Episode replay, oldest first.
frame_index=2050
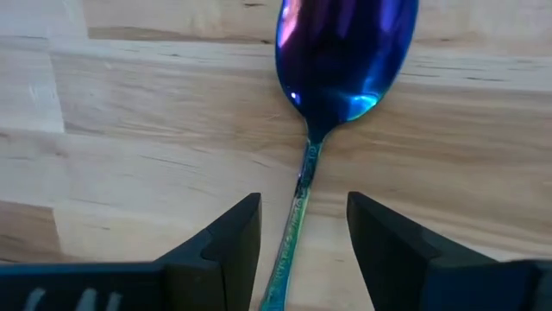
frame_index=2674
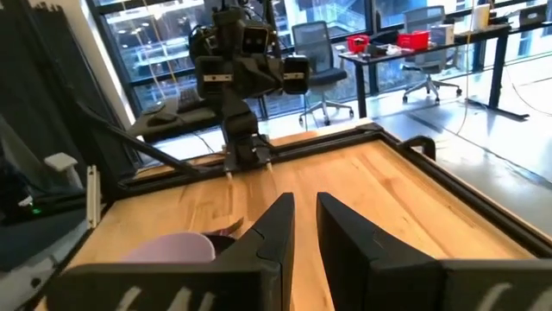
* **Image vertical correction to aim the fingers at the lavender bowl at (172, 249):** down
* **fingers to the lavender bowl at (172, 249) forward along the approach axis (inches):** 9.4
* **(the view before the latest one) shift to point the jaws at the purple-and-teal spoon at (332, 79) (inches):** right 0.3, up 1.8
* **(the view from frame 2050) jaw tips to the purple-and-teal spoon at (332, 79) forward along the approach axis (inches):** 0.4
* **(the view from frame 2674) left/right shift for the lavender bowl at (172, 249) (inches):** left 6.7
